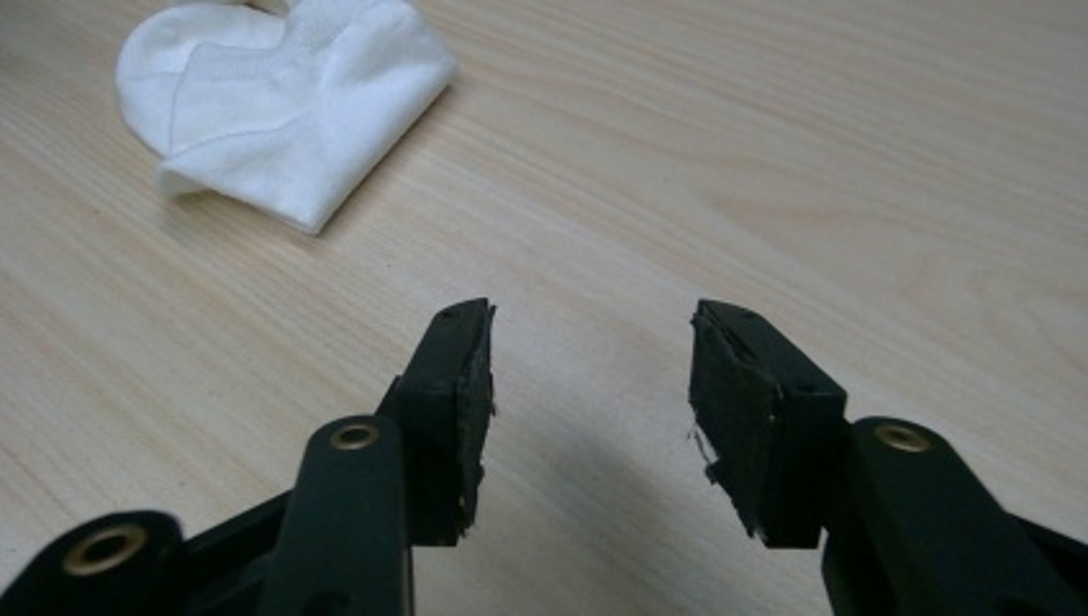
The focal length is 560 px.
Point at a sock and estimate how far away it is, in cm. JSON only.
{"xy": [275, 109], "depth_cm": 16.7}
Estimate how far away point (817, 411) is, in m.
0.067
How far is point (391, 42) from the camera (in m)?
0.182
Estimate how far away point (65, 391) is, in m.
0.135
